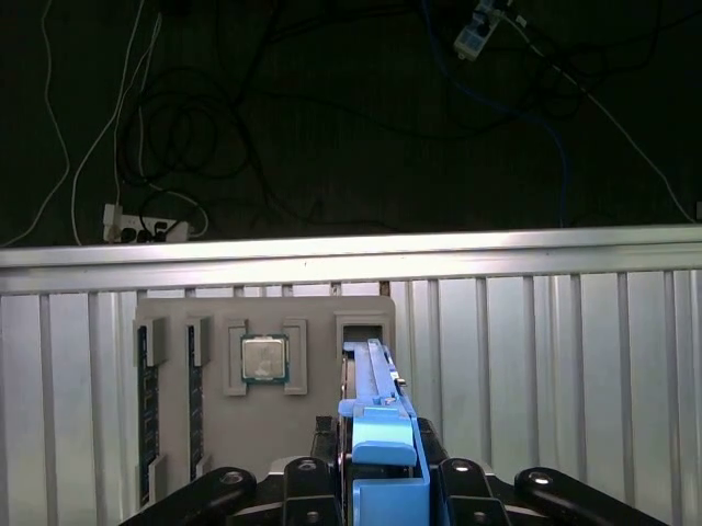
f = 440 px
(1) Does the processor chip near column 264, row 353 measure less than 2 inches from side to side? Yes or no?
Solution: Yes.
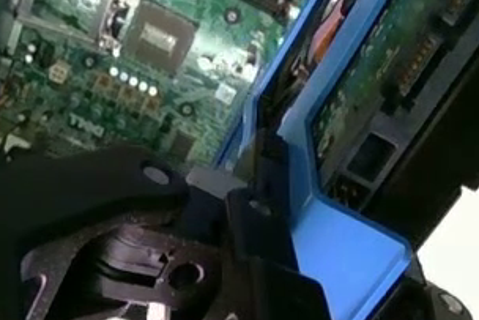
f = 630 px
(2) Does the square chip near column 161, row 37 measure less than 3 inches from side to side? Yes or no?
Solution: Yes.
